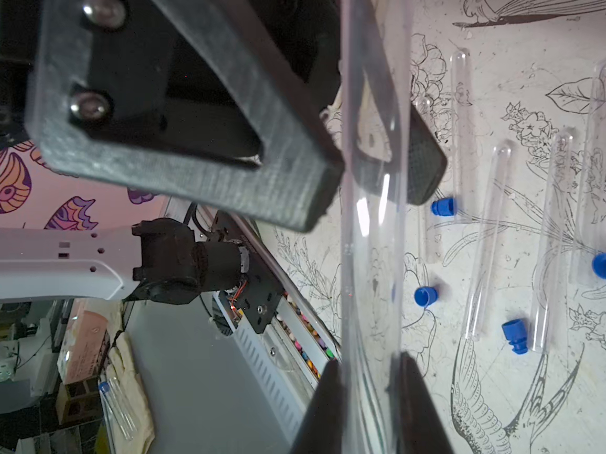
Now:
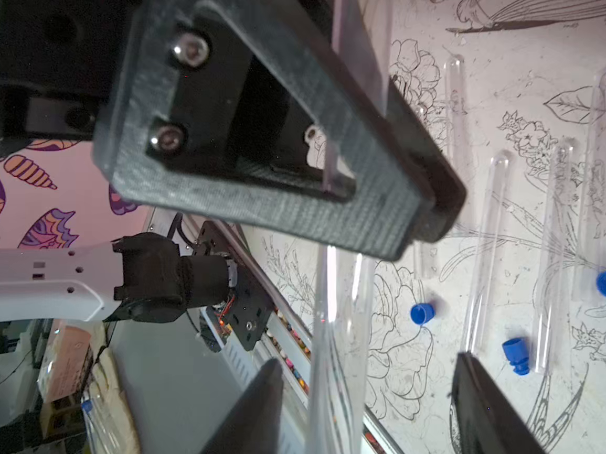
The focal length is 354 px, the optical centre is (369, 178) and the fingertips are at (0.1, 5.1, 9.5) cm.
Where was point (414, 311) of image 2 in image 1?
[418, 294]
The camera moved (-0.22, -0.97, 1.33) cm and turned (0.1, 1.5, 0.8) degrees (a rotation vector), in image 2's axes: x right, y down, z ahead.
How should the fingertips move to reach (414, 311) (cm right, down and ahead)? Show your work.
Same point in image 1: (418, 294)
Lens distortion: small
Without the rotation = (418, 294) rotated by (-0.1, -1.5, -0.8) degrees = (410, 294)
Shift in y = 294 − 311 = -17 px
Pixels from centre = 294 − 178 = 116 px
Depth = (focal length × move down − pixels from centre × move ahead) / shift = (354 × (-0.97) − 116 × 1.33) / (-17) = (-343.38 − 154.28) / (-17) = -497.66 / (-17) = 29.3 cm
Right of the camera ≈ 3.8 cm
Down from the camera ≈ 10.2 cm
From the fingertips = (right, down, depth) − fingertips = (3.8, 10.2, 29.3) − (0.1, 5.1, 9.5) = (3.7, 5.1, 19.8) cm
Between the fingers? no
